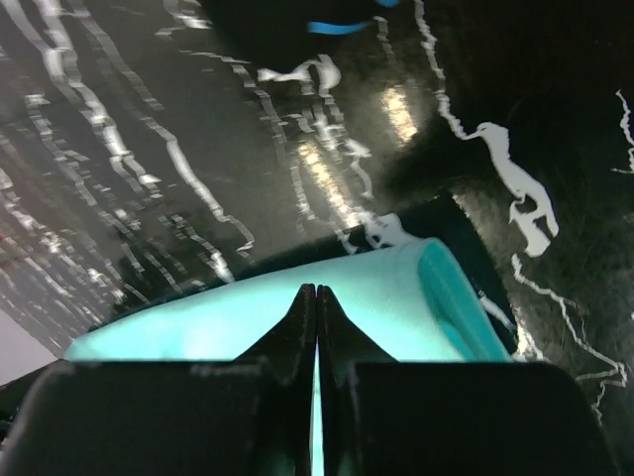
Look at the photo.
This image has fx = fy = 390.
how far away is point (526, 360) from the camera in this shot
(in inches) Reply in plain English.
The camera is 6.7 inches from point (526, 360).
how far away is point (379, 373) from the camera in this shot
(in inches) Reply in plain English.
The camera is 1.3 inches from point (379, 373).
how far away is point (377, 249) from the camera in this shot
(in inches) Reply in plain English.
The camera is 6.7 inches from point (377, 249).
